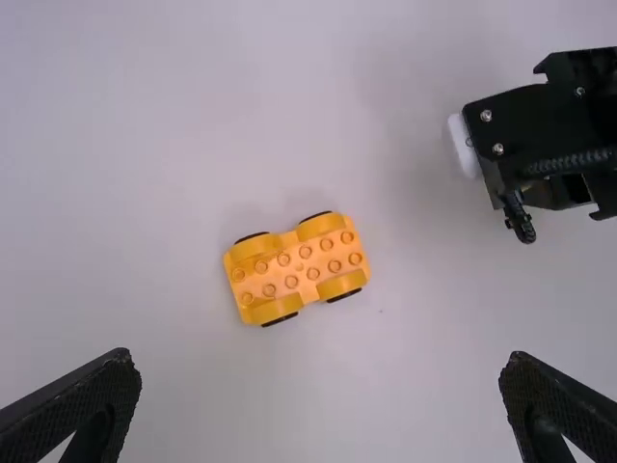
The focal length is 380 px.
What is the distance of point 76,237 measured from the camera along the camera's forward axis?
25.8cm

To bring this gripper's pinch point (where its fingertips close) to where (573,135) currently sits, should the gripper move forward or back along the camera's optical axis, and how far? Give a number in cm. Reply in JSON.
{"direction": "forward", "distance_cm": 8.9}

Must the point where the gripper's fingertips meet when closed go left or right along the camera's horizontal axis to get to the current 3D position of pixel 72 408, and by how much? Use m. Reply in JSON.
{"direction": "left", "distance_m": 0.047}

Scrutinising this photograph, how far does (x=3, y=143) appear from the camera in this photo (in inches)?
10.34

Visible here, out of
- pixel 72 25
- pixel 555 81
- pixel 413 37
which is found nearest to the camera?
pixel 555 81

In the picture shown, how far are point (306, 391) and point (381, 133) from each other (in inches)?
8.12

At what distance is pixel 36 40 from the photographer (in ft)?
0.921

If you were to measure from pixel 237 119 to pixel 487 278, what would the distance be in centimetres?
23.3

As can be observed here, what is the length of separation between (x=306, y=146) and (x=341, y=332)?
14.4cm

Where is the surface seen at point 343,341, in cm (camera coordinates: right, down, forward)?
(1.9, 7.7, 27.1)

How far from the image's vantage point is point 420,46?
0.331 meters

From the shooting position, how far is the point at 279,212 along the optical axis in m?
0.282

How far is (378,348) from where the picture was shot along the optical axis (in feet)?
0.898

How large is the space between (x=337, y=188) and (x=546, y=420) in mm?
230

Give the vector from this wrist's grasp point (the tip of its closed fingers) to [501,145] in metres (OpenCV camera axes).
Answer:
(0.092, -0.080, 0.092)

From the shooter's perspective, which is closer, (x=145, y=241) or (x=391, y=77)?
(x=145, y=241)

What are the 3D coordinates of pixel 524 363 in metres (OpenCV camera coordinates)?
(0.048, 0.029, 0.086)

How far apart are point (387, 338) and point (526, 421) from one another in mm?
195

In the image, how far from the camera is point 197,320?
259 millimetres

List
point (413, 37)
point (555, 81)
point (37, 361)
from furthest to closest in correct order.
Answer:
point (413, 37) > point (37, 361) > point (555, 81)

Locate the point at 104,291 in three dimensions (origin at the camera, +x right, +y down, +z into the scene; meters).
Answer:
(-0.144, 0.038, 0.254)

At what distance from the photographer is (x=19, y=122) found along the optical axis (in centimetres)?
26.7

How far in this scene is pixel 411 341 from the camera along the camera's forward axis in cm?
27.8

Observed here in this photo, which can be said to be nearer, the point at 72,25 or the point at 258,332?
the point at 258,332

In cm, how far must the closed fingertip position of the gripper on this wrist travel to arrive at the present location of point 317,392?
18.3

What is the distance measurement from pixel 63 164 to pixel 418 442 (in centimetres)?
32.1

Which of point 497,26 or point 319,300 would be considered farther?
point 497,26
